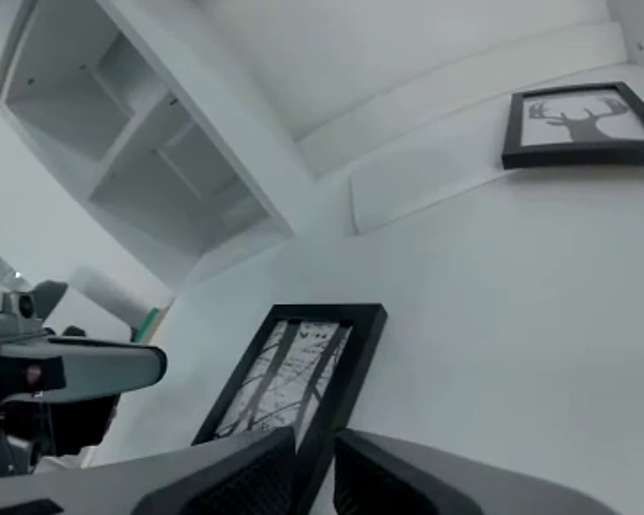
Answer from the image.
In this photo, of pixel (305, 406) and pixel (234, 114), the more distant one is pixel (234, 114).
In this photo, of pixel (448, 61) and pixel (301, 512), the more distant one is pixel (448, 61).
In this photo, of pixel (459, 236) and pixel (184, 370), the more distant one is pixel (184, 370).
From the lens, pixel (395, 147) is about 43.1 cm away.
